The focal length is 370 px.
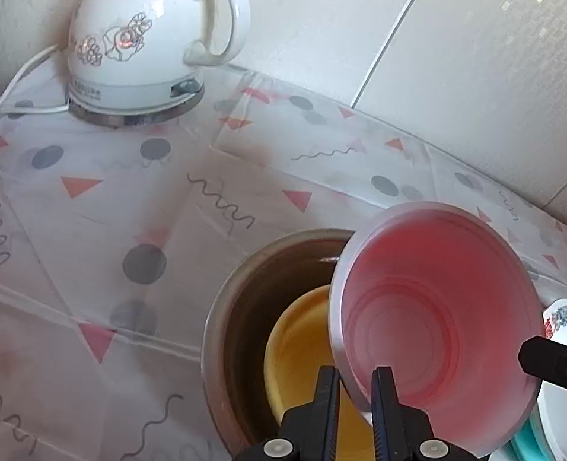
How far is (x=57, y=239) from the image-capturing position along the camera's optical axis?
0.738ft

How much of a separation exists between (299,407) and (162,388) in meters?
0.124

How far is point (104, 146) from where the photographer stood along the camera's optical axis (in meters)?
0.293

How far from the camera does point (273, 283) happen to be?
0.200m

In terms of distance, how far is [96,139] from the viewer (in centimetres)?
29.7

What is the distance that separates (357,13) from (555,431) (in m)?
0.484

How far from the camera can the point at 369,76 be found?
43.2 centimetres

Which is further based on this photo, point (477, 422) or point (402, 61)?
point (402, 61)

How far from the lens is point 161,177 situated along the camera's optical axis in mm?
287

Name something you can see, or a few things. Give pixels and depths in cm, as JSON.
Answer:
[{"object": "steel bowl", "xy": [238, 307], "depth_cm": 17.9}]

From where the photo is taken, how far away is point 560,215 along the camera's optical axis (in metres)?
0.535

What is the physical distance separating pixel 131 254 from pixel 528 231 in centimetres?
47.0

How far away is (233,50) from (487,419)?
0.312 m

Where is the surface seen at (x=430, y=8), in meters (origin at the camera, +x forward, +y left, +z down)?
(0.349, -0.156, -0.271)

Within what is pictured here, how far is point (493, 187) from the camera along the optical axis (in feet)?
1.489

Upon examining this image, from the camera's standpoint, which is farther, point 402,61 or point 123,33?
point 402,61

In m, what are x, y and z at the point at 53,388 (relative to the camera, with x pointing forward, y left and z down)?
(0.164, 0.137, 0.081)

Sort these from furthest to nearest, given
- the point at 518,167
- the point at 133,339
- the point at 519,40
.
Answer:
the point at 518,167, the point at 519,40, the point at 133,339
